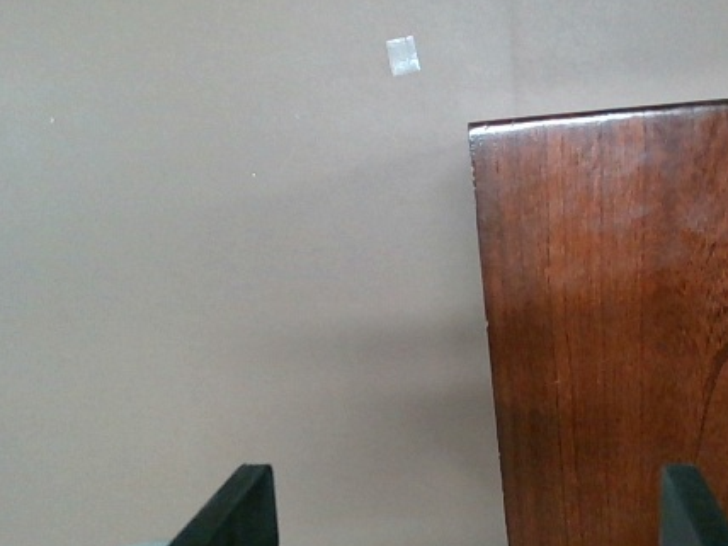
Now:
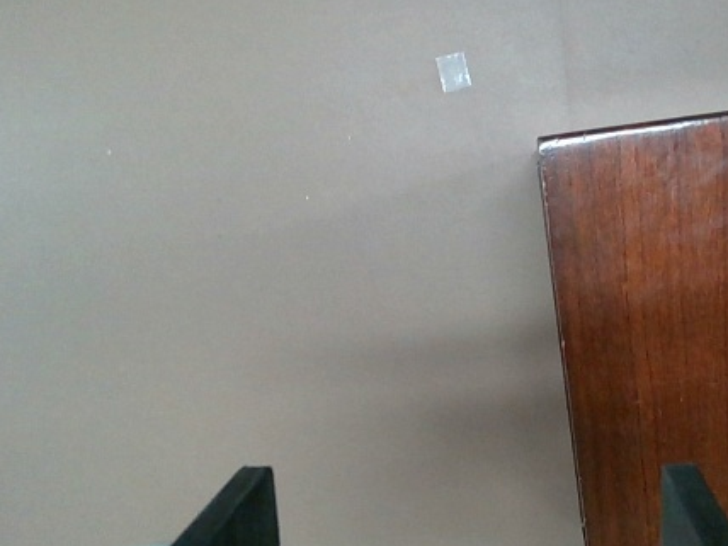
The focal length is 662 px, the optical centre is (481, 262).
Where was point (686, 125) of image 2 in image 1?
[610, 117]
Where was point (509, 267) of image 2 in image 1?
[451, 251]
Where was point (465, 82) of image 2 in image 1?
[413, 66]
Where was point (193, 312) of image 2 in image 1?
[135, 284]
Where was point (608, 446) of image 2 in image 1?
[527, 424]
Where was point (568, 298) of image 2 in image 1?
[493, 280]
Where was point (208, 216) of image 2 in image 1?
[152, 189]
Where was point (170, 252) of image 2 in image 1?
[113, 224]
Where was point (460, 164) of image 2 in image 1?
[406, 147]
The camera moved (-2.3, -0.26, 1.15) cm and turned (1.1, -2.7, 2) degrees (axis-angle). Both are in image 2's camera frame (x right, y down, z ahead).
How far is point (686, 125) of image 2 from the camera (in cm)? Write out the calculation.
Same point in image 1: (610, 117)
Lens distortion: small
Without the rotation = (610, 117) rotated by (-1.1, 2.7, -2) degrees = (637, 124)
Parallax in x = 637 - 686 = -49 px
Pixels from centre = 637 - 481 = 156 px
Depth = (focal length * move right - pixels from centre * move ahead) / parallax = (662 * (-2.3) - 156 * 1.15) / (-49) = (-1522.6 - 179.4) / (-49) = -1702 / (-49) = 34.7 cm
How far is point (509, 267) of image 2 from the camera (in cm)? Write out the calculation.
Same point in image 1: (451, 251)
Lens distortion: small
Without the rotation = (451, 251) rotated by (-1.1, 2.7, -2) degrees = (482, 264)
Parallax in x = 482 - 509 = -27 px
Pixels from centre = 482 - 481 = 1 px
Depth = (focal length * move right - pixels from centre * move ahead) / parallax = (662 * (-2.3) - 1 * 1.15) / (-27) = (-1522.6 - 1.15) / (-27) = -1523.75 / (-27) = 56.4 cm
